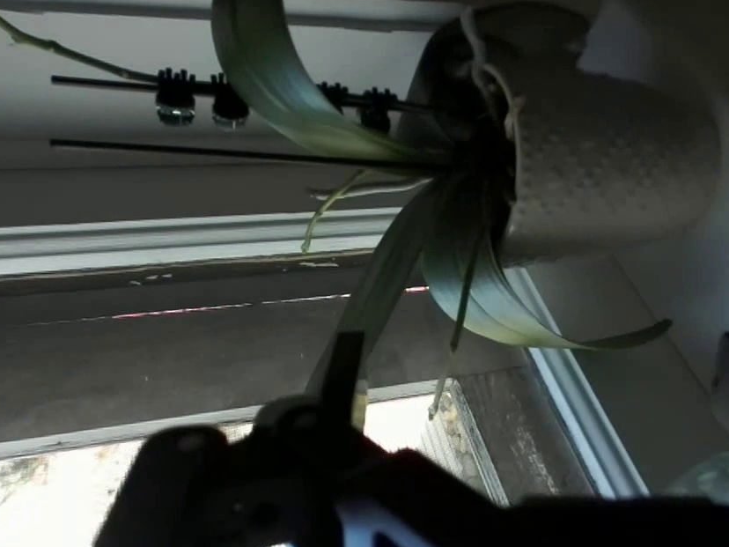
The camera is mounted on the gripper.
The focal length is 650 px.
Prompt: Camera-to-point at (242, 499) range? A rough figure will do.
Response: 11 cm.

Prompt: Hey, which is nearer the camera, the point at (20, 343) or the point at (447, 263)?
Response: The point at (447, 263).

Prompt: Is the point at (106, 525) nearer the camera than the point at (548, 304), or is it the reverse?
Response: The point at (106, 525).

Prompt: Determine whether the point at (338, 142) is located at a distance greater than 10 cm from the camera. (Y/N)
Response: Y.

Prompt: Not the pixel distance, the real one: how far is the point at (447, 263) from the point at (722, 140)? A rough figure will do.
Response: 13 cm.

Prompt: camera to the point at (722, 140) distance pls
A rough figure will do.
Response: 27 cm.

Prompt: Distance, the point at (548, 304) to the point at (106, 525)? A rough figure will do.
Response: 25 cm.

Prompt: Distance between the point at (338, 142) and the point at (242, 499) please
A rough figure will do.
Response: 15 cm.

